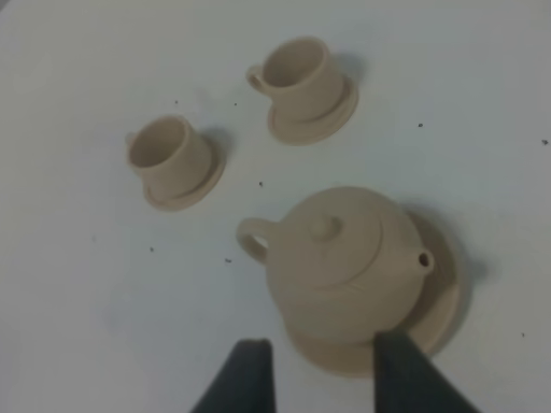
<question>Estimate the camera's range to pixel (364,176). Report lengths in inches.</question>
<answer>17.6 in.</answer>
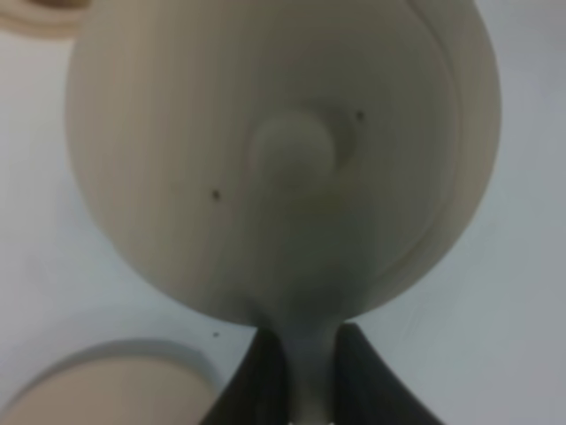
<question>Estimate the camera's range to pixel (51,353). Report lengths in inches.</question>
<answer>8.8 in.</answer>
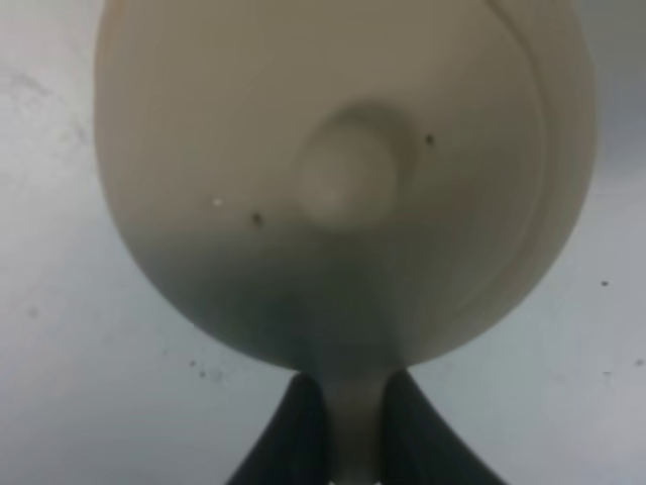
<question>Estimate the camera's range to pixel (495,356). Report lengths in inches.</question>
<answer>8.5 in.</answer>
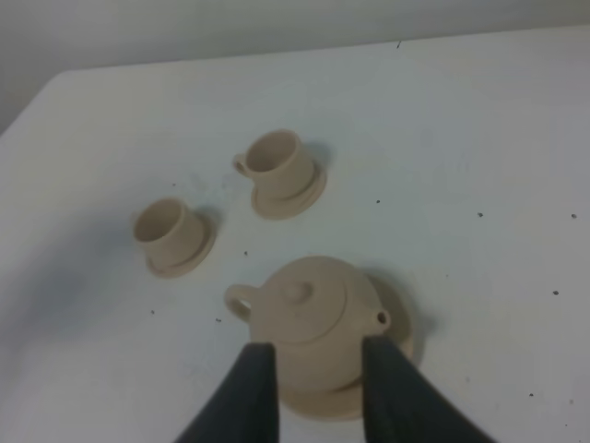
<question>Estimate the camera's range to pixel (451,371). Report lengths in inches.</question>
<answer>13.9 in.</answer>
